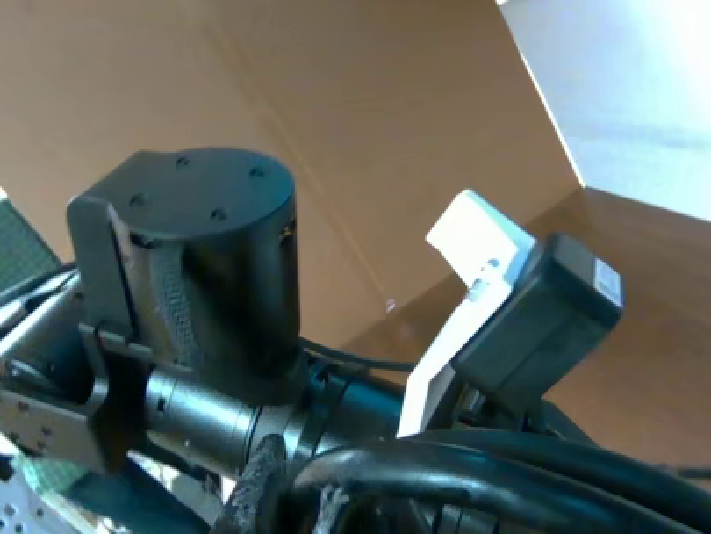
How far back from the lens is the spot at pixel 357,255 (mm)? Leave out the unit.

1017

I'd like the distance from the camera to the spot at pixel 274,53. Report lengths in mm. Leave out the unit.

892

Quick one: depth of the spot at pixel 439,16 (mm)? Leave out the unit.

940

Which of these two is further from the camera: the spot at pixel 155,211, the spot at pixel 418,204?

spot at pixel 418,204

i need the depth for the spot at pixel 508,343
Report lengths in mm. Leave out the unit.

153

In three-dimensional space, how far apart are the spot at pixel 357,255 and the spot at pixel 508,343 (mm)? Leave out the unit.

866

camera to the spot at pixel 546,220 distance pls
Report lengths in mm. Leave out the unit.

1049

